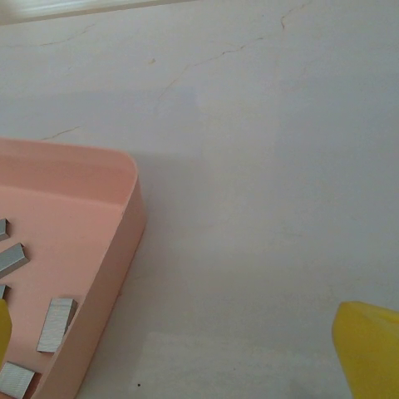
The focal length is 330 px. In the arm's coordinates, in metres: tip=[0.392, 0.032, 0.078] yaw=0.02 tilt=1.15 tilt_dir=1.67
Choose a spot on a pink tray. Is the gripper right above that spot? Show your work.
Pink tray: pixel (120, 275)
Where the gripper would land: (195, 366)
Error right in the image ≈ -0.036 m
Error up in the image ≈ 0.043 m
Image right, in the arm's axes = (cos(yaw), sin(yaw)) = (cos(0.02), sin(0.02)) = (1.000, 0.020)
Image up, in the arm's axes = (-sin(yaw), cos(yaw)) = (-0.020, 1.000)
Move = error right × image right + error up × image up = -0.036 × (1.000, 0.020) + 0.043 × (-0.020, 1.000) = (-0.037, 0.042) m
Target = tip + move = (0.392, 0.032) + (-0.037, 0.042) = (0.355, 0.074) m
Length of the move = √((-0.037)² + 0.042²) = 0.056 m
Lined up (within 0.02 m)? 0.056 ≥ 0.02, so no
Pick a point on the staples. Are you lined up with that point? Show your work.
Staples: pixel (4, 262)
Where the gripper would land: (195, 366)
Error right in the image ≈ -0.108 m
Error up in the image ≈ 0.057 m
Image right, in the arm's axes = (cos(yaw), sin(yaw)) = (cos(0.02), sin(0.02)) = (1.000, 0.020)
Image up, in the arm's axes = (-sin(yaw), cos(yaw)) = (-0.020, 1.000)
Move = error right × image right + error up × image up = -0.108 × (1.000, 0.020) + 0.057 × (-0.020, 1.000) = (-0.109, 0.055) m
Target = tip + move = (0.392, 0.032) + (-0.109, 0.055) = (0.283, 0.087) m
Length of the move = √((-0.109)² + 0.055²) = 0.122 m
Lined up (within 0.02 m)? 0.122 ≥ 0.02, so no
